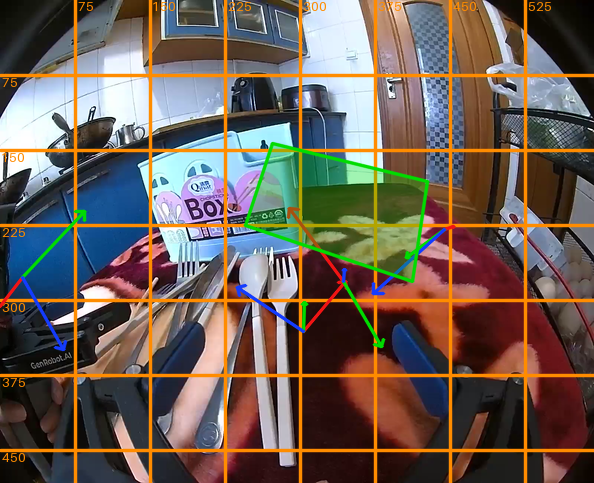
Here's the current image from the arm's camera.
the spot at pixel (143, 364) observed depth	12.8 cm
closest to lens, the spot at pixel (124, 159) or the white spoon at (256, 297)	The white spoon at (256, 297)
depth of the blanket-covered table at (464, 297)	14.1 cm
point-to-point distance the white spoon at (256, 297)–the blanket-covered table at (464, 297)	16.3 cm
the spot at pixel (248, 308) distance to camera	17.0 cm
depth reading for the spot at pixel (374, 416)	8.8 cm
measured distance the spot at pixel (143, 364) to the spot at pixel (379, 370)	16.3 cm
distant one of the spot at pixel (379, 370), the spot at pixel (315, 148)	The spot at pixel (315, 148)
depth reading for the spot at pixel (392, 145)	124.9 cm
